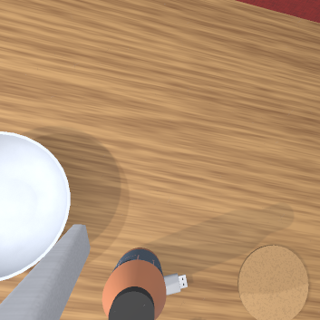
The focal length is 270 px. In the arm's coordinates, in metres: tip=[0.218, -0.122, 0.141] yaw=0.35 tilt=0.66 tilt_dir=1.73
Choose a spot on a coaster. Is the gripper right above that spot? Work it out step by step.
Coaster: at (273, 284)
Going straight down, the gripper lands at: (169, 220)
Offset right in the image ≈ 0.130 m
Offset up in the image ≈ -0.079 m
Image right, in the arm's axes = (cos(yaw), sin(yaw)) = (cos(0.35), sin(0.35)) = (0.939, 0.343)
Image up, in the arm's axes = (-sin(yaw), cos(yaw)) = (-0.343, 0.939)
Move = offset right × image right + offset up × image up = 0.130 × (0.939, 0.343) + (-0.079) × (-0.343, 0.939) = (0.149, -0.030) m
Target = tip + move = (0.218, -0.122) + (0.149, -0.030) = (0.367, -0.152) m
Distance to move = √(0.149² + (-0.030)²) = 0.152 m
Lined up (within 0.02 m)? 0.152 ≥ 0.02, so no
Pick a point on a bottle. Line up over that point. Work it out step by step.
Bottle: at (134, 297)
Going straight down, the gripper lands at: (169, 220)
Offset right in the image ≈ -0.035 m
Offset up in the image ≈ -0.046 m
Image right, in the arm's axes = (cos(yaw), sin(yaw)) = (cos(0.35), sin(0.35)) = (0.939, 0.343)
Image up, in the arm's axes = (-sin(yaw), cos(yaw)) = (-0.343, 0.939)
Move = offset right × image right + offset up × image up = -0.035 × (0.939, 0.343) + (-0.046) × (-0.343, 0.939) = (-0.017, -0.055) m
Target = tip + move = (0.218, -0.122) + (-0.017, -0.055) = (0.201, -0.177) m
Distance to move = √((-0.017)² + (-0.055)²) = 0.058 m
Lined up before the move (within 0.02 m)? 0.058 ≥ 0.02, so no
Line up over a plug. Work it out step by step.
Plug: at (175, 283)
Going straight down, the gripper lands at: (169, 220)
Offset right in the image ≈ 0.006 m
Offset up in the image ≈ -0.071 m
Image right, in the arm's axes = (cos(yaw), sin(yaw)) = (cos(0.35), sin(0.35)) = (0.939, 0.343)
Image up, in the arm's axes = (-sin(yaw), cos(yaw)) = (-0.343, 0.939)
Move = offset right × image right + offset up × image up = 0.006 × (0.939, 0.343) + (-0.071) × (-0.343, 0.939) = (0.030, -0.065) m
Target = tip + move = (0.218, -0.122) + (0.030, -0.065) = (0.248, -0.187) m
Distance to move = √(0.030² + (-0.065)²) = 0.072 m
Lined up before the move (within 0.02 m)? 0.072 ≥ 0.02, so no
